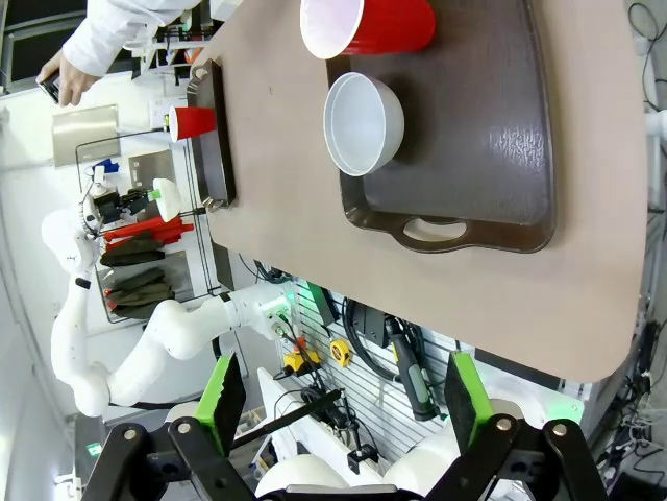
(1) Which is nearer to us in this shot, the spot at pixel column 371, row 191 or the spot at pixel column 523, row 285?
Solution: the spot at pixel column 523, row 285
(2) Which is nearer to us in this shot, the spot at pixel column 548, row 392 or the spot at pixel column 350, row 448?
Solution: the spot at pixel column 548, row 392
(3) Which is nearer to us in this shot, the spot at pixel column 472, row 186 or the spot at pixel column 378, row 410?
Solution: the spot at pixel column 472, row 186
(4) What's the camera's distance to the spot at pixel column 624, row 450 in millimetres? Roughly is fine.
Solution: 946 mm
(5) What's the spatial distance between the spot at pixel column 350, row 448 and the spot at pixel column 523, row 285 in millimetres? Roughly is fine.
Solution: 867 mm
